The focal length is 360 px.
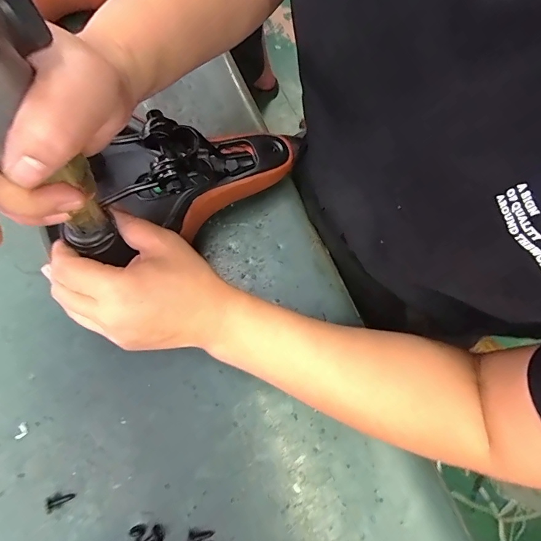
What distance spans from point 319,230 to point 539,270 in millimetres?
239

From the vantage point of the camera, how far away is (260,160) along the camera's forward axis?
1.192 ft

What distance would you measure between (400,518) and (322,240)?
0.860 feet

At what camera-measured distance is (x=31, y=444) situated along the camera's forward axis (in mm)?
322

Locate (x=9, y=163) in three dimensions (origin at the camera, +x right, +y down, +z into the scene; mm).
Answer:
(-114, -47, 157)

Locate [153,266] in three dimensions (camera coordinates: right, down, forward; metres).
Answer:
(-0.086, -0.003, 0.263)

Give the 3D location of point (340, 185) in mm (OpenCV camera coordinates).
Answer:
(57, -69, 290)

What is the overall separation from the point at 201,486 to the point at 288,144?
0.331m

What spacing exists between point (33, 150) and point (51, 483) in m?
0.297

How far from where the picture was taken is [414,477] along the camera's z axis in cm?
32.3

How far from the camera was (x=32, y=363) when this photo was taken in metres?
0.347

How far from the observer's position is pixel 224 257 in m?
0.379

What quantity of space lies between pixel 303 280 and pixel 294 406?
0.123m

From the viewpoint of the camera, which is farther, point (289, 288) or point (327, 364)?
point (289, 288)

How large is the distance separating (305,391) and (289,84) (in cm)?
137.3

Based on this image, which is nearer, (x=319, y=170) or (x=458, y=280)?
(x=458, y=280)

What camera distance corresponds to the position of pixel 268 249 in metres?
0.381

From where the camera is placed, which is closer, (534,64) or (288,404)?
(534,64)

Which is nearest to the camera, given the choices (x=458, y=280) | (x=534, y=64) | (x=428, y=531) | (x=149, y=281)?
(x=534, y=64)

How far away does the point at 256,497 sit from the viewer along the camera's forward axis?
31.0 cm

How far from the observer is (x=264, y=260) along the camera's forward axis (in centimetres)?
37.7

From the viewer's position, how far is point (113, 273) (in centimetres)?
25.4

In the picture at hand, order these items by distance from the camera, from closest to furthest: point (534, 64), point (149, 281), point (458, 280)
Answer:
point (534, 64) → point (458, 280) → point (149, 281)
